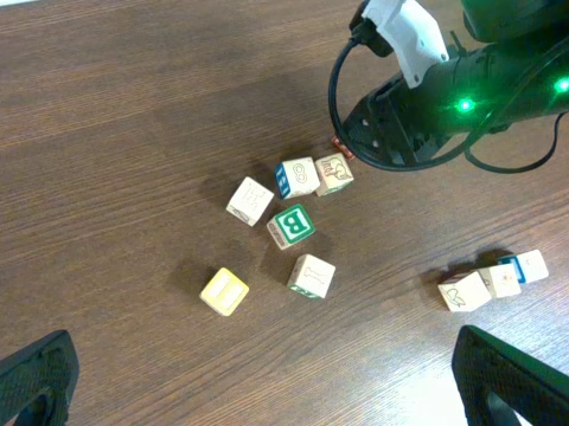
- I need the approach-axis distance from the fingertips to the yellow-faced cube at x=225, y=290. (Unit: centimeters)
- Approximately 19.0cm.
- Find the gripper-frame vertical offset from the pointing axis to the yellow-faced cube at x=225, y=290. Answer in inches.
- Shift 5.0in down.
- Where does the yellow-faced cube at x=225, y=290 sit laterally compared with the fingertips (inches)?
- Looks like 1.4in left.
